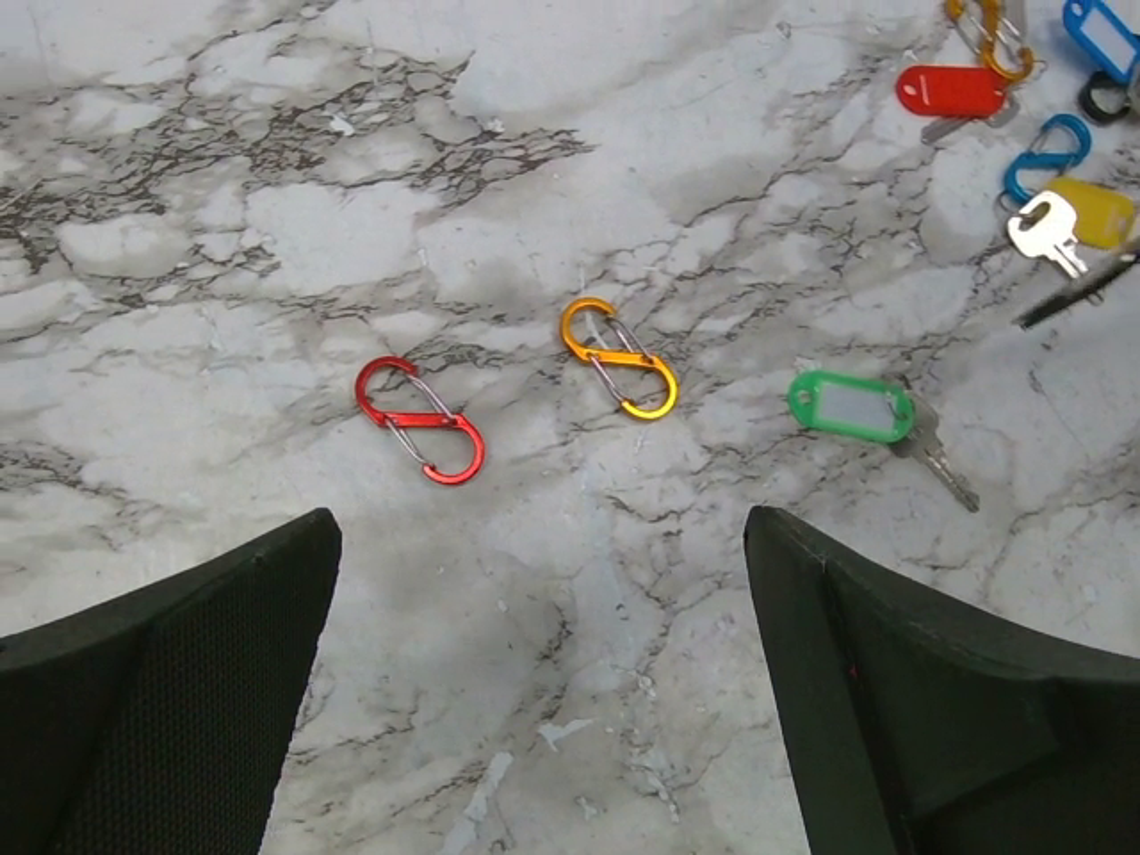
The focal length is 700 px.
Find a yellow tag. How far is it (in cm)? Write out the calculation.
Position in the image: (1107, 214)
Edges: (1079, 240), (1096, 186)
Span in the image = sqrt((1096 - 1079)^2 + (240 - 186)^2) = 57 px
Real span: about 2.2 cm
Distance from the camera = focal length * real span / span in the image = 700 * 2.2 / 57 = 27.0 cm
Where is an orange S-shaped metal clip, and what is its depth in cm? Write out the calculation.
Position in the image: (635, 357)
Edges: (569, 304), (668, 412)
Span in the image = sqrt((668 - 569)^2 + (412 - 304)^2) = 147 px
Real span: about 5.1 cm
Distance from the camera = focal length * real span / span in the image = 700 * 5.1 / 147 = 24.3 cm
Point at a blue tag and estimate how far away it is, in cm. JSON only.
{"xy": [1114, 45], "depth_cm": 30.3}
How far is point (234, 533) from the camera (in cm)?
22.1
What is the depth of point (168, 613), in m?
0.09
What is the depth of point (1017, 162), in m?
0.29
